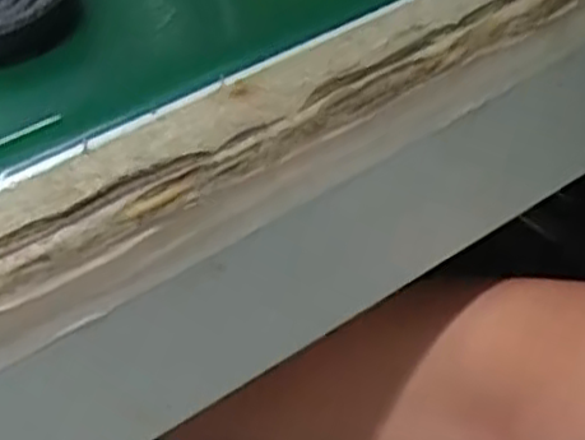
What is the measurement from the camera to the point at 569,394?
32.0 cm

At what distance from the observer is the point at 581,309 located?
325 mm

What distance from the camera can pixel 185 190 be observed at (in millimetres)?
224

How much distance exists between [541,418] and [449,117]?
13.3cm

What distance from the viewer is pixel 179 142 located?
0.24 metres

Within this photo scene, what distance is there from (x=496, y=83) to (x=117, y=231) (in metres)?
0.12

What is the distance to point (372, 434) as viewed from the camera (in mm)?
360

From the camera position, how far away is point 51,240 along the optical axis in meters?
0.21

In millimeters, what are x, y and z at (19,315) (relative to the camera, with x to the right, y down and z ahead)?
(-65, 23, 213)

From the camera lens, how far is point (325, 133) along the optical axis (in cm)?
23.7

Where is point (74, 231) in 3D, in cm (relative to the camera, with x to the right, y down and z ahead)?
(-5.3, 0.3, 21.5)

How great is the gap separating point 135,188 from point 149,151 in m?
0.02

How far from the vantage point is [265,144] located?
0.23 m

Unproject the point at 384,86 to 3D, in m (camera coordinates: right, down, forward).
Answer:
(0.026, -0.038, 0.246)

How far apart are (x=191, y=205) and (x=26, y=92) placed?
88mm

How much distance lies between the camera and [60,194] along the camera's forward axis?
0.749 feet
